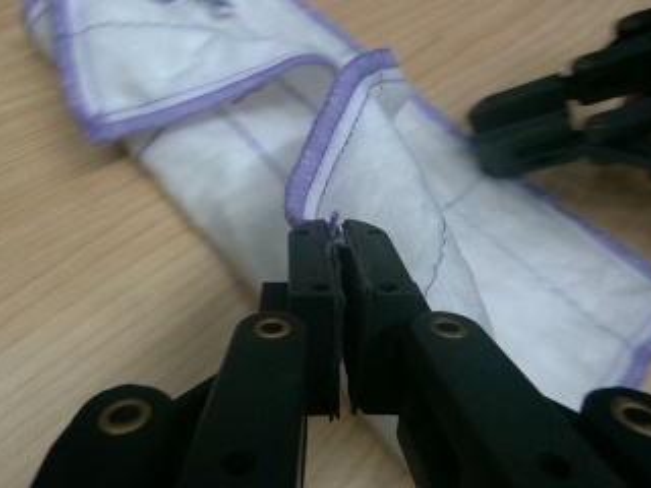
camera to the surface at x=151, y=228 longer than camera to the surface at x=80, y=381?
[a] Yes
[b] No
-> a
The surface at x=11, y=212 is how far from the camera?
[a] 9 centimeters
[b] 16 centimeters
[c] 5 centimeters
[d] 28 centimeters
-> b
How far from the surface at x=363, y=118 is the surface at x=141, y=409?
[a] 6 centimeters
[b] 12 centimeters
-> b
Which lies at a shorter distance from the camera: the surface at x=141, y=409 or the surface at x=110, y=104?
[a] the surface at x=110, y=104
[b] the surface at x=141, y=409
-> b
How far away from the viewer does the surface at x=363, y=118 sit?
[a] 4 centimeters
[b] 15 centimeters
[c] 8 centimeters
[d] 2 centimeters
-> b
